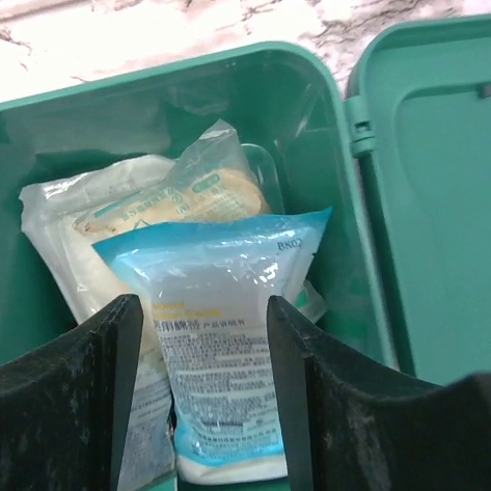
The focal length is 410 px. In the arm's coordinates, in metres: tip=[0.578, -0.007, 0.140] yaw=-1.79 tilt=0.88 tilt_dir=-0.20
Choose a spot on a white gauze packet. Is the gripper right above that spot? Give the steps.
White gauze packet: pixel (209, 277)
Spot straight below the gripper: (206, 297)
Offset right in the picture: about 0.001 m
Offset up in the picture: about 0.008 m
Picture right, in the arm's axes = (cos(yaw), sin(yaw)) = (cos(-1.79), sin(-1.79)) = (-0.217, -0.976)
Picture up, in the arm's axes = (-sin(yaw), cos(yaw)) = (0.976, -0.217)
Move = offset right * picture right + offset up * picture up = 0.001 * (-0.217, -0.976) + 0.008 * (0.976, -0.217) = (0.008, -0.003) m
Goal = tip + move = (0.578, -0.007) + (0.008, -0.003) = (0.586, -0.010) m
Length of the move = sqrt(0.008^2 + (-0.003)^2) = 0.009 m
Lined up (within 0.02 m)? 0.009 < 0.02, so yes
